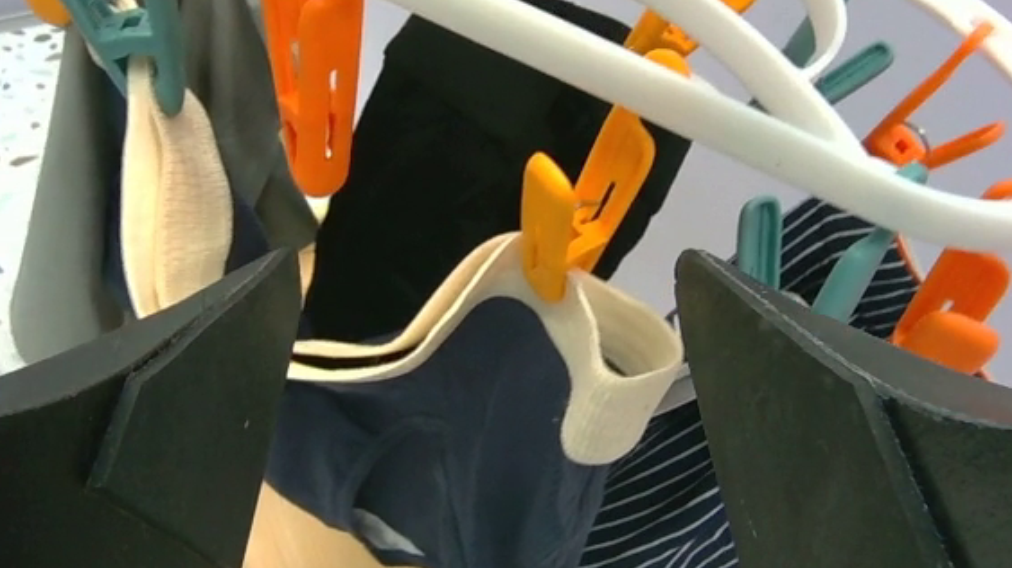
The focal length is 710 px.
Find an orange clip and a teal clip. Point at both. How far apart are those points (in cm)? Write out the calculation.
Orange clip: at (313, 27), depth ≈ 16.0 cm
Teal clip: at (845, 286), depth ≈ 16.4 cm
Difference across the image ≈ 13.7 cm
Depth difference = 16.4 - 16.0 = 0.4 cm
Total distance = sqrt(difference across the image^2 + depth difference^2) = sqrt(13.7^2 + 0.4^2) = 13.7 cm
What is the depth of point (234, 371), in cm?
11.0
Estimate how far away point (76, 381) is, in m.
0.078
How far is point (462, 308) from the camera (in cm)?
19.3
